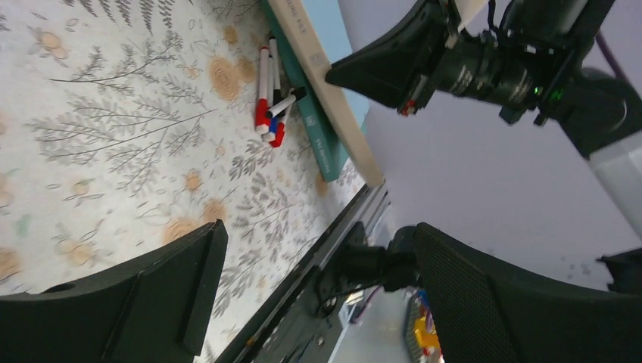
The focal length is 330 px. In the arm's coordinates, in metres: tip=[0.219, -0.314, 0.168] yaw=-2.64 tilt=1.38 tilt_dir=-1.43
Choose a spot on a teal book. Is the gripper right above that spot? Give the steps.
Teal book: at (322, 148)
Spot straight below the gripper: (113, 243)
Offset right in the image ~ 0.269 m
Offset up in the image ~ 0.167 m
Image right, in the arm's axes = (cos(yaw), sin(yaw)) = (cos(-2.64), sin(-2.64)) = (-0.877, -0.481)
Image up, in the arm's axes = (-sin(yaw), cos(yaw)) = (0.481, -0.877)
Move = offset right * image right + offset up * image up = 0.269 * (-0.877, -0.481) + 0.167 * (0.481, -0.877) = (-0.156, -0.276) m
New position = tip + move = (0.219, -0.314) + (-0.156, -0.276) = (0.063, -0.590) m
Distance to move = sqrt((-0.156)**2 + (-0.276)**2) = 0.317 m
Lined up (within 0.02 m)? 0.317 >= 0.02, so no
